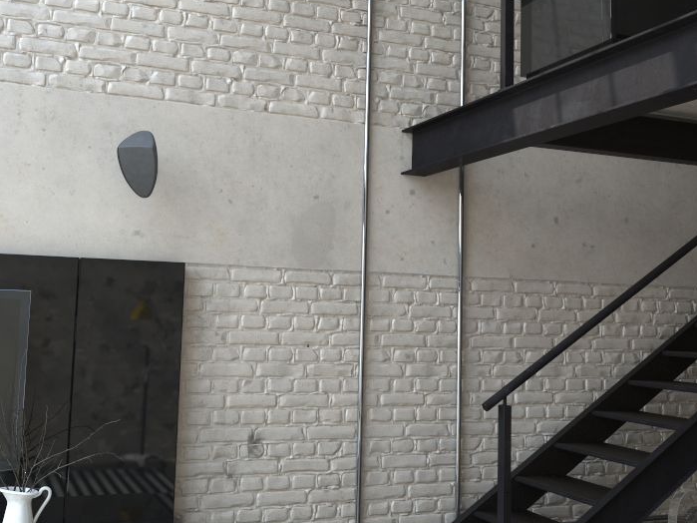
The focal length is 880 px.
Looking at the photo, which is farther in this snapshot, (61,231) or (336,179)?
(336,179)

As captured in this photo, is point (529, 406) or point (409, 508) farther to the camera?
point (529, 406)

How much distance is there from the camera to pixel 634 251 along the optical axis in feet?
17.4

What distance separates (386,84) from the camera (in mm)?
4724

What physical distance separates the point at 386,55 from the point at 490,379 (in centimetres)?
186

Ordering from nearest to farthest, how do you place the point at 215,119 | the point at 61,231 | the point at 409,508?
the point at 61,231
the point at 215,119
the point at 409,508

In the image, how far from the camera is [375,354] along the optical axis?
462cm

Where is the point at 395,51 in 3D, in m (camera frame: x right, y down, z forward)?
(0.25, -1.14, 4.75)

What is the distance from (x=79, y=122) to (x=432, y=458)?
248 centimetres

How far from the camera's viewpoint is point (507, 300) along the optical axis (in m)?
4.95

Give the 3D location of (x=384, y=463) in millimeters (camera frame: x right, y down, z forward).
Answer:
(184, 1039, 4611)

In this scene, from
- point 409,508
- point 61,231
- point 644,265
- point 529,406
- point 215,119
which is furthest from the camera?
point 644,265

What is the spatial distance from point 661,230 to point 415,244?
5.53 ft

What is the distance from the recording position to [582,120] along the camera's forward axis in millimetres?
3331

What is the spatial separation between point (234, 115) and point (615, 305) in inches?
80.5

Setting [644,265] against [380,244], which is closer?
[380,244]

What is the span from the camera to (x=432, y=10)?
4.85 m

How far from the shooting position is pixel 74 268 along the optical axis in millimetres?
3957

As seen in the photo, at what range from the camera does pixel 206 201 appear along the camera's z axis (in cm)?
430

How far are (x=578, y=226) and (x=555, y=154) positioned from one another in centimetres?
44

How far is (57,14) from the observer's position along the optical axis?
160 inches

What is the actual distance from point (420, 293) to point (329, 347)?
1.93 ft

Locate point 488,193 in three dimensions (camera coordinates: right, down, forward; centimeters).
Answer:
(78, -38, 493)
